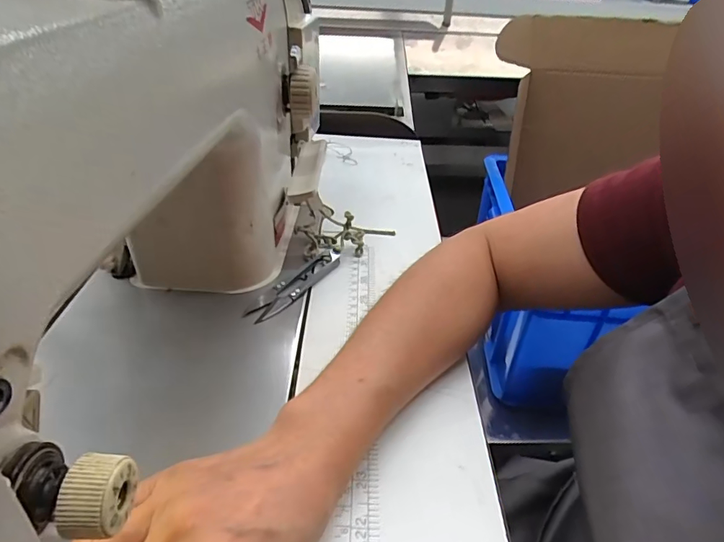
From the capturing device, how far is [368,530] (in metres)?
0.235

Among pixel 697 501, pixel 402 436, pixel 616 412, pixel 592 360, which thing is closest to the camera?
pixel 697 501

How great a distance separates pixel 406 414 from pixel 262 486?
4.38 inches

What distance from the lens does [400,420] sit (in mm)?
287

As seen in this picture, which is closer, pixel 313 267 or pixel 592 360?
pixel 592 360

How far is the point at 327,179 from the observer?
1.827ft

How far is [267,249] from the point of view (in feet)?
1.281

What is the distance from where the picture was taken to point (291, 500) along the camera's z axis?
20.7 cm

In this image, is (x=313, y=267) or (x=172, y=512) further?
(x=313, y=267)

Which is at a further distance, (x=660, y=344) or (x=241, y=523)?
(x=660, y=344)

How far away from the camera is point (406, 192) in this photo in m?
0.552

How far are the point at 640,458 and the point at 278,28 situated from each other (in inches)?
15.28

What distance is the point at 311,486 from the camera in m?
0.217

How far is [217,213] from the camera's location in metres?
0.340

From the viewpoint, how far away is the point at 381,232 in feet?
1.499

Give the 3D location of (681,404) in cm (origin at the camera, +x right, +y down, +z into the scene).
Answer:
(14.2, 5.9, 20.5)

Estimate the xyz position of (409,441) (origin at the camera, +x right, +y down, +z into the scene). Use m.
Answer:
(0.029, 0.102, 0.277)

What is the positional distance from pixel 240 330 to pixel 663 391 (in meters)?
0.265

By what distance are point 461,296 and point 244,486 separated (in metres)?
0.176

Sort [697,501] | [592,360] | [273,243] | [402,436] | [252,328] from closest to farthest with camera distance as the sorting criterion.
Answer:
1. [697,501]
2. [592,360]
3. [402,436]
4. [252,328]
5. [273,243]

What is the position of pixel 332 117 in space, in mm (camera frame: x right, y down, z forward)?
(-43, -222, 668)

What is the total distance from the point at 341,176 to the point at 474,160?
1.370 m

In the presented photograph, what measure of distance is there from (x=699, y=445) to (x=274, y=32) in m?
0.399
